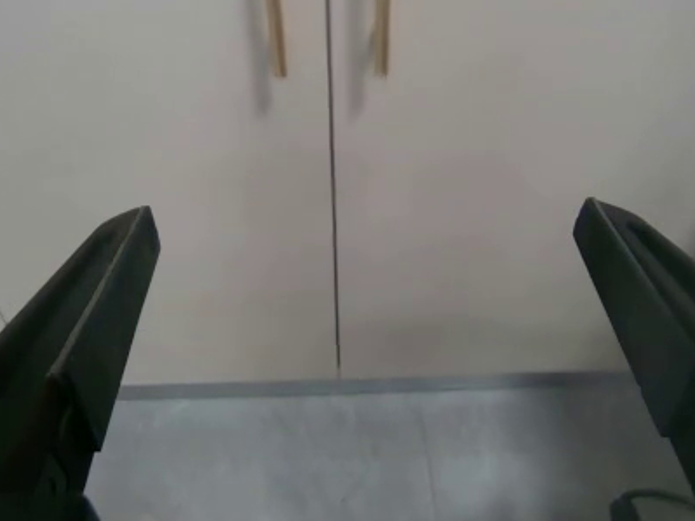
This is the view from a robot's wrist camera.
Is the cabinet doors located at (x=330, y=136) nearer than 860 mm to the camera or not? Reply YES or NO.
YES
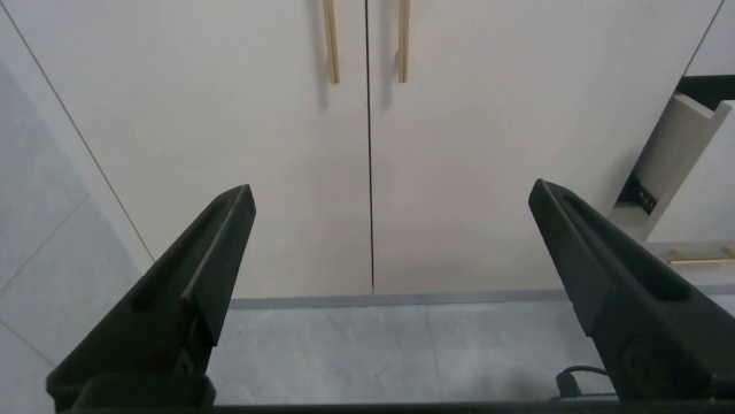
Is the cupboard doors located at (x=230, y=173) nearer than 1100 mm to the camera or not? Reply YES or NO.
YES
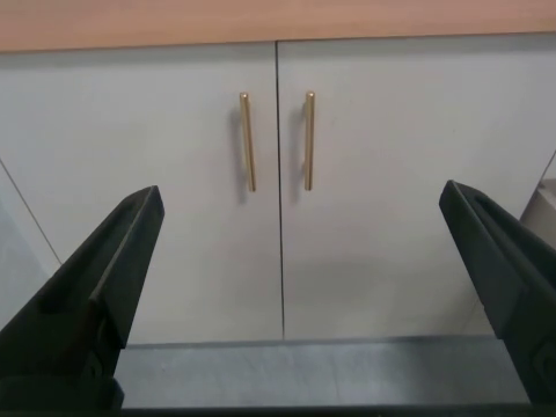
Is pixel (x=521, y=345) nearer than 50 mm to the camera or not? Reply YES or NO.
NO
